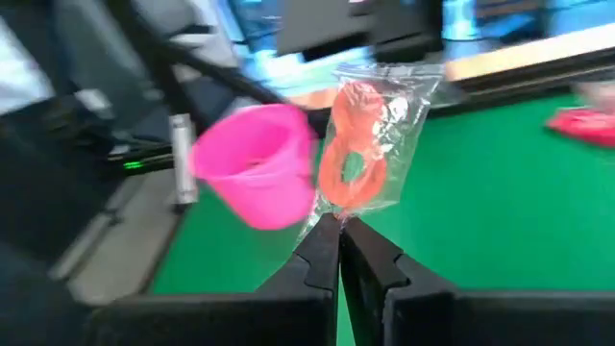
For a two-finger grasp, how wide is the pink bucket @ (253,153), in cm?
14.4 centimetres
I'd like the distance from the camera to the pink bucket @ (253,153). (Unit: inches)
17.9 inches
